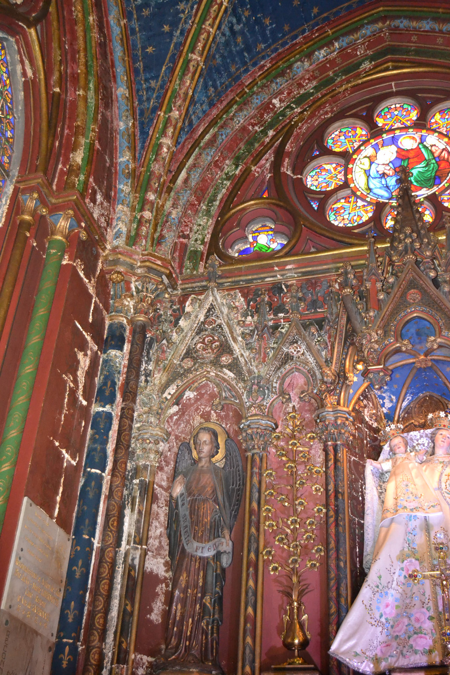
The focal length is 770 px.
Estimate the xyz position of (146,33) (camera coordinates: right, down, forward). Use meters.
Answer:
(-1.05, -4.05, 10.25)

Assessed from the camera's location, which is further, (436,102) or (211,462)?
(436,102)

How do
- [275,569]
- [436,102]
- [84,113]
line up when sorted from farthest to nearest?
[436,102]
[84,113]
[275,569]

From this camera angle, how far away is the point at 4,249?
753 cm

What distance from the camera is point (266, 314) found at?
9.05 metres

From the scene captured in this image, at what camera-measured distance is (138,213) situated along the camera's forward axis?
9.71 m

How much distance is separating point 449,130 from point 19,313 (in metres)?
6.67

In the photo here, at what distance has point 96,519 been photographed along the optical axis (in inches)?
304

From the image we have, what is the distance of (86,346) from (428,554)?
13.5ft

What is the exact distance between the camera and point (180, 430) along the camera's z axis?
887 centimetres

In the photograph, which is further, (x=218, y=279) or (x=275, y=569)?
(x=218, y=279)

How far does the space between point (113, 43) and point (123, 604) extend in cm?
693

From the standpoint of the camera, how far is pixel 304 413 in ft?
28.1

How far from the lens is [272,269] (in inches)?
377

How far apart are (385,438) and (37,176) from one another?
182 inches

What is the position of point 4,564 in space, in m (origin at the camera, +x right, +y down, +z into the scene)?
(-1.81, 1.87, 6.32)

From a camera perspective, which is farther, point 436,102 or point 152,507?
point 436,102

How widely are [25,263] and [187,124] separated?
3.85 m

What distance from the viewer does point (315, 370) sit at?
852 centimetres

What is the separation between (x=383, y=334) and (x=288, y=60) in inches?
199

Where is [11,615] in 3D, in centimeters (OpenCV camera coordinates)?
(-171, 223, 617)

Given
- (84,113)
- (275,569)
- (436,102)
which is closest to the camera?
(275,569)

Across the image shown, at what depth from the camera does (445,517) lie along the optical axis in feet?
23.0
